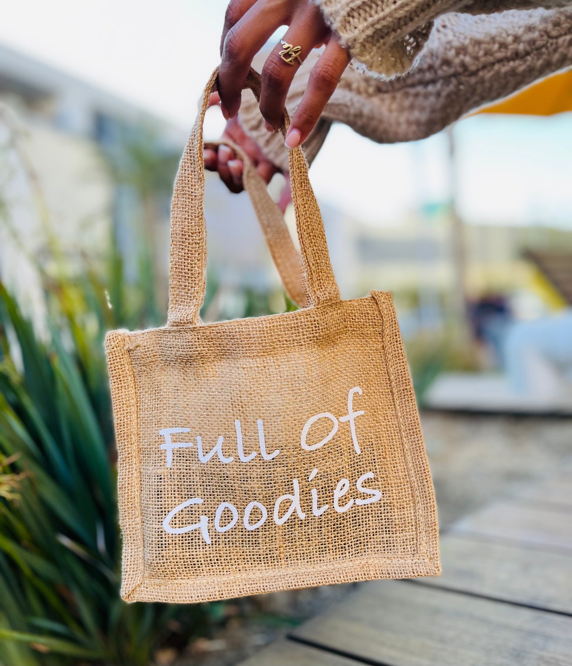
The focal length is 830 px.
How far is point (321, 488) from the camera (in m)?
0.490
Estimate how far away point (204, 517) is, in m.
0.491
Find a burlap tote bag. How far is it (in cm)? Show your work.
Pixel: (266, 427)
Endpoints: (213, 76), (286, 587)
Size in pixels = √((286 − 213)² + (587 − 76)²) = 516 px
Actual size ≈ 30.5 cm
Depth = focal length × actual size / size in pixels = 830 × 30.5 / 516 = 49.1 cm
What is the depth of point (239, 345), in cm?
49.1
